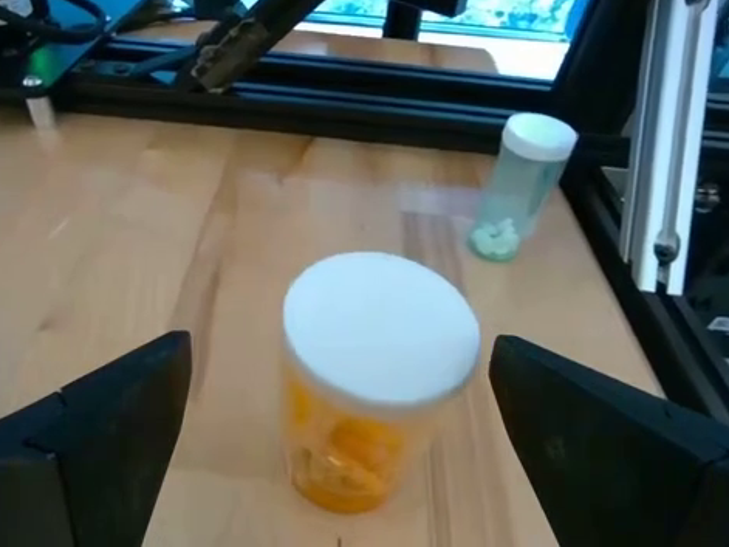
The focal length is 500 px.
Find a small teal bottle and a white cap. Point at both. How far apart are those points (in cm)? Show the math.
Small teal bottle: pixel (517, 185), depth ≈ 20.5 cm
White cap: pixel (381, 326), depth ≈ 11.4 cm
Gap in the image plane ≈ 8.6 cm
Depth gap = 20.5 - 11.4 = 9.1 cm
Distance = √(gap in the image plane² + depth gap²) = √(8.6² + 9.1²) = 12.5 cm
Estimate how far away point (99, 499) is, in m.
0.070
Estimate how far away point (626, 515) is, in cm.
7.0
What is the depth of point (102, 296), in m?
0.201
